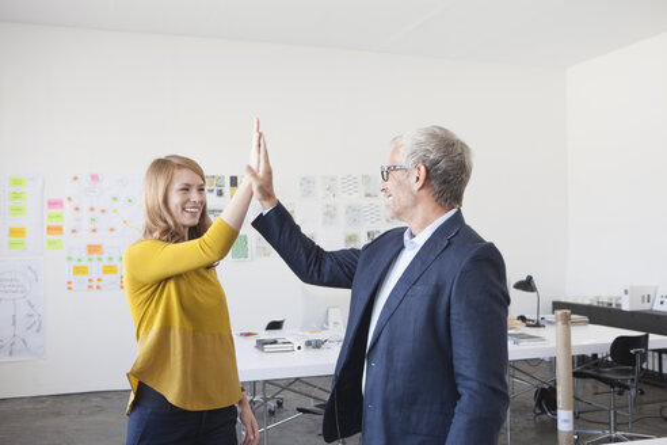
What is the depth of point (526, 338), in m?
4.035
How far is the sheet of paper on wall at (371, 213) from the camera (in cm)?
674.6
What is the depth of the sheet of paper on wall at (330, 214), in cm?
658.6
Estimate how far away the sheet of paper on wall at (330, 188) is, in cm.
659.0
